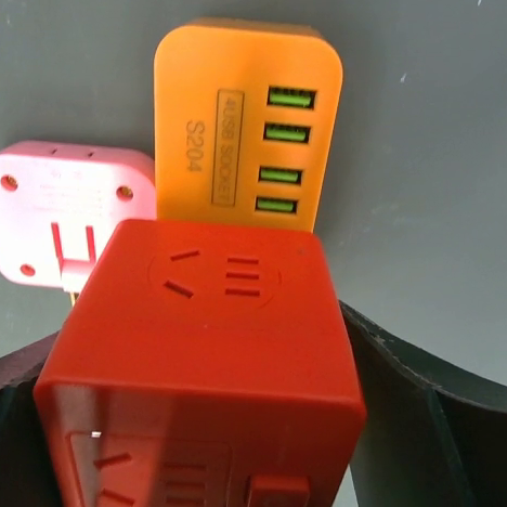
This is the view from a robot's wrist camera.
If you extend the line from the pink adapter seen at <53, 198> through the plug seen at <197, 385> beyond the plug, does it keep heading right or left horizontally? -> Right.
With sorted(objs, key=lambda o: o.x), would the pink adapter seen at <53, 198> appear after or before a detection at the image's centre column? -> Before.
